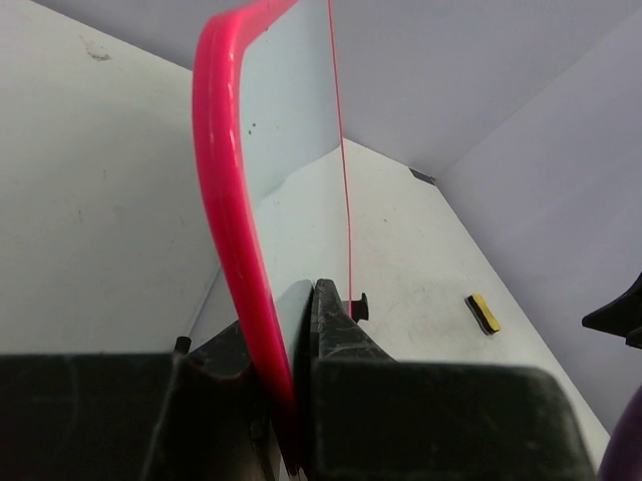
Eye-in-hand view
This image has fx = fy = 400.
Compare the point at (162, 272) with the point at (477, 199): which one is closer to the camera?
Closer: the point at (162, 272)

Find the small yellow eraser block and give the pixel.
(483, 313)

